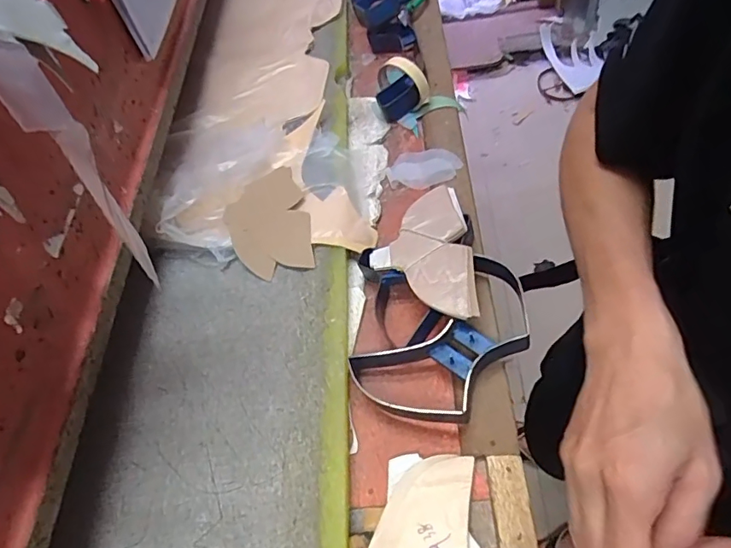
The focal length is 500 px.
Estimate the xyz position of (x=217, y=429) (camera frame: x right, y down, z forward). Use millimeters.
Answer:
(-151, 159, 509)

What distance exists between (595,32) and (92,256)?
245.2 centimetres

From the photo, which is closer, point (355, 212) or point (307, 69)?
point (355, 212)

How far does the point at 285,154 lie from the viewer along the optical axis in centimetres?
71.1

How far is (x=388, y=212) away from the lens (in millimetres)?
664

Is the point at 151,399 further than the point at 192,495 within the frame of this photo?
Yes

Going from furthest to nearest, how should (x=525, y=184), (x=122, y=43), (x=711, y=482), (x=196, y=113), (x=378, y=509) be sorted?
(x=525, y=184), (x=196, y=113), (x=122, y=43), (x=378, y=509), (x=711, y=482)

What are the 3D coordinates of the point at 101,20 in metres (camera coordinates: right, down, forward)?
(-0.297, -0.284, 0.561)

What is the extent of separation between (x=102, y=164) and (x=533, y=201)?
155.6 centimetres

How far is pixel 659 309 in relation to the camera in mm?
316

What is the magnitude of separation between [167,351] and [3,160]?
0.822ft

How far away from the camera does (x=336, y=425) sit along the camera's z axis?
0.486m

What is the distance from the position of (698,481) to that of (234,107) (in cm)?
76.0

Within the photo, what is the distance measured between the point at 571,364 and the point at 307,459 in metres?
0.521

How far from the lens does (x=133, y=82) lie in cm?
62.4

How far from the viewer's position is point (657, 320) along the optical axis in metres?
0.312

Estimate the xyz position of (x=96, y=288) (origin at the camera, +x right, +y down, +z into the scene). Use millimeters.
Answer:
(-266, 14, 492)

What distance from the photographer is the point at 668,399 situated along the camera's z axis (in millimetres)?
278

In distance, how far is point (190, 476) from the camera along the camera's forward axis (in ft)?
1.591

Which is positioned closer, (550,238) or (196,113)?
(196,113)

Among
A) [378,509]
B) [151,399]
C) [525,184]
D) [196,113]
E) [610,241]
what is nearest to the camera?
[610,241]

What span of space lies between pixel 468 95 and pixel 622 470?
7.260 ft

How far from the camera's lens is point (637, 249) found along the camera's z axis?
1.153ft
